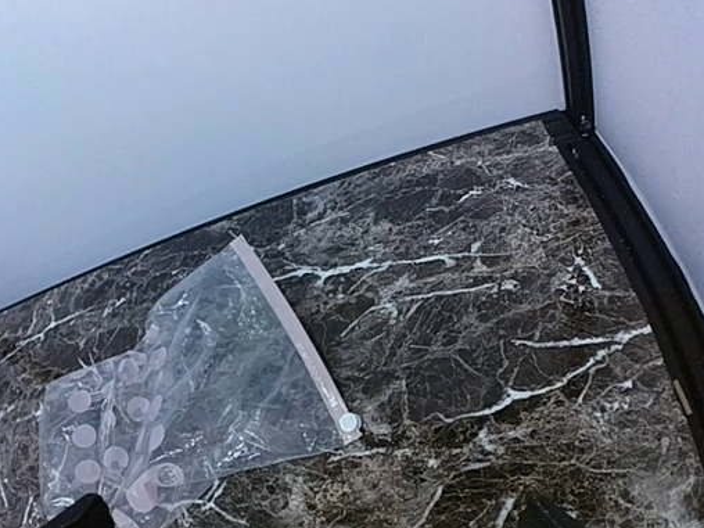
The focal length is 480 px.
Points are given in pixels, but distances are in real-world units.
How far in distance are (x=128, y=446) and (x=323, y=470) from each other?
0.632 feet

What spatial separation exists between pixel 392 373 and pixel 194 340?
0.681 feet

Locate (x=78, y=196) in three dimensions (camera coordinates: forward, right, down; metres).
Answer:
(0.603, -0.393, -0.103)

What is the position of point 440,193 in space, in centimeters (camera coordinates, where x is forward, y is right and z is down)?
(50.3, 9.5, -7.6)

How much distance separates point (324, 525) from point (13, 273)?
734mm

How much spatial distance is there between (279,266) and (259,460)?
219 millimetres

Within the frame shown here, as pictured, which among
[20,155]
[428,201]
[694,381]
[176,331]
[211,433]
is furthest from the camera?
[20,155]

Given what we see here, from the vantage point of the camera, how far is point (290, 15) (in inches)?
17.86

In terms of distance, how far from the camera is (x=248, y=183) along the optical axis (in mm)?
612

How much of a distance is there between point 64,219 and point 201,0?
406 mm

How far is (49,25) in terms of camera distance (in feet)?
1.377

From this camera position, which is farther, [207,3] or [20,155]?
[20,155]

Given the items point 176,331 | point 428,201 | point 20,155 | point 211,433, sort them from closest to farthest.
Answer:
point 211,433
point 176,331
point 428,201
point 20,155

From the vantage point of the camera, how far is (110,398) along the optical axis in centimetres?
42.4

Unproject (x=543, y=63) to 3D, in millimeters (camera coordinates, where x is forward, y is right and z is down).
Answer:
(499, 229, -237)

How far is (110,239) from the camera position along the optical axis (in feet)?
2.197

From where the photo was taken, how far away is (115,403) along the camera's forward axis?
41.9 cm

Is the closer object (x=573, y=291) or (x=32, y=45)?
(x=573, y=291)

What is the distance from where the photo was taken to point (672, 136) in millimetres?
331

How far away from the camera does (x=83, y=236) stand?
26.04 inches

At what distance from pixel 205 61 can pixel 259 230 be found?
0.704ft

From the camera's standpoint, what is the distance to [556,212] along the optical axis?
0.430m

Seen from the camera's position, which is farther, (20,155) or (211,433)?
(20,155)
